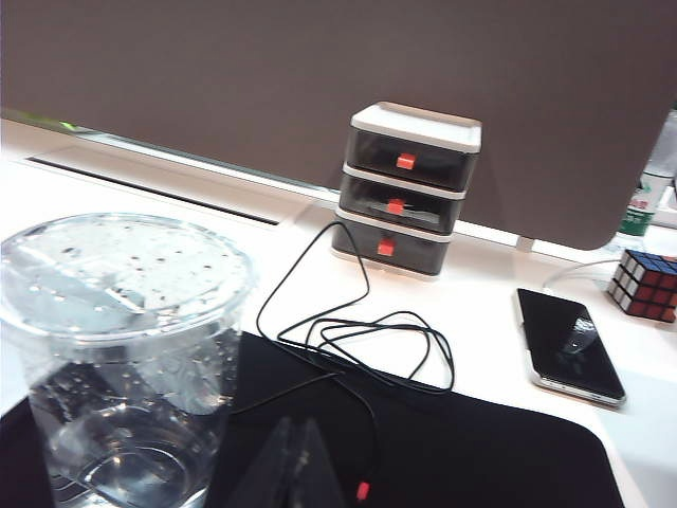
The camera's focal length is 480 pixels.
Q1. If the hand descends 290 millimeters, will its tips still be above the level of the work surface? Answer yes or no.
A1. No.

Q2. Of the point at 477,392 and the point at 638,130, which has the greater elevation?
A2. The point at 638,130.

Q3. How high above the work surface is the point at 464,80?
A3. 199 millimeters.

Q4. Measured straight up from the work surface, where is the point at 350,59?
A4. 197 millimeters.

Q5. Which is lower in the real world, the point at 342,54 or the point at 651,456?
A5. The point at 651,456.

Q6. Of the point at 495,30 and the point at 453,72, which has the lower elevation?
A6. The point at 453,72.

